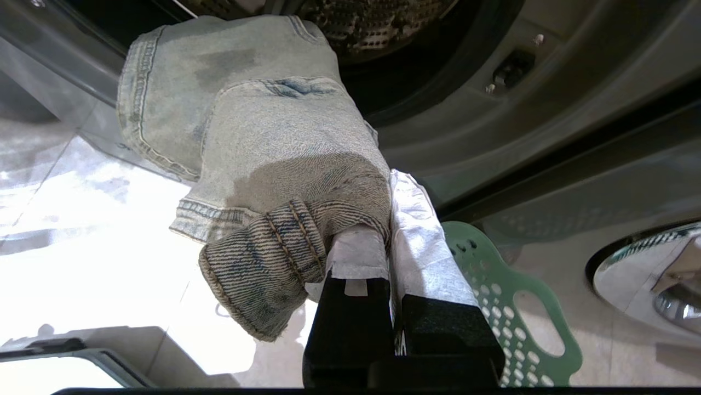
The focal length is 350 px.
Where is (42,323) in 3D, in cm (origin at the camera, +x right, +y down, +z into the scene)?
(-55.6, 22.7, 62.9)

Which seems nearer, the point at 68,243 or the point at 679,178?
the point at 679,178

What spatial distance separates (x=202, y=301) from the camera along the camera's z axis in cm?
69.8

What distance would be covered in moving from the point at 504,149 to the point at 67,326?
2.560 feet

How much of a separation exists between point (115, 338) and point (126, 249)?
0.542ft

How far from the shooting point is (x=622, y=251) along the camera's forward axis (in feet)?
1.248

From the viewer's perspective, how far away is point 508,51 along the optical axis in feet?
0.908

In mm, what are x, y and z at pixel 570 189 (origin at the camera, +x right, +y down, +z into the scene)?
(225, -8, 361)

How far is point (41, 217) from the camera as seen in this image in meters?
0.681

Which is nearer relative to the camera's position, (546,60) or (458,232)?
(546,60)

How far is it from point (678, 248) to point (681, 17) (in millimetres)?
248

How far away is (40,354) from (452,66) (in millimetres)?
591

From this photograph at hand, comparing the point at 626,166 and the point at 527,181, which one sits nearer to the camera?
the point at 626,166

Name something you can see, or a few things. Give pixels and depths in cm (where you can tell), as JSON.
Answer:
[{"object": "laundry", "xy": [263, 137]}, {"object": "basket", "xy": [509, 308], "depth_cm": 53.9}]

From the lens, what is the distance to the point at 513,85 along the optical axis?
297 millimetres

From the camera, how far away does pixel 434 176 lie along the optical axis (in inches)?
16.79

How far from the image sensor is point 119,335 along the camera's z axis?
0.649 m

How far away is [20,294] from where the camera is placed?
63.6cm
